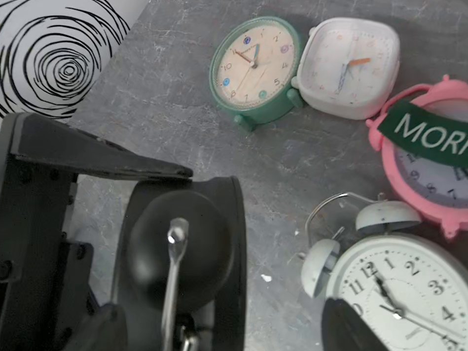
Question: Would the pink clock at <438, 188> need a longer hook than the green round clock at <254, 64> to pull it in to the camera?
Answer: no

Question: With fake shallow focus locked on the nearest part of the scene, which of the pink clock at <438, 188> or the green round clock at <254, 64> would look crisper?
Answer: the pink clock

Question: If a crop box centered on the green round clock at <254, 64> were slid until it was centered on the pink clock at <438, 188>, would it slide left or right?
Answer: right

Question: Counting pixel columns from the left edge, does the green round clock at <254, 64> sit in a lower-numbered column than the pink clock at <438, 188>?
Answer: yes

Question: In a top-to-bottom list of what's in the photo, would the pink clock at <438, 188> be placed after the white rounded-square clock at <349, 64>?
Answer: yes

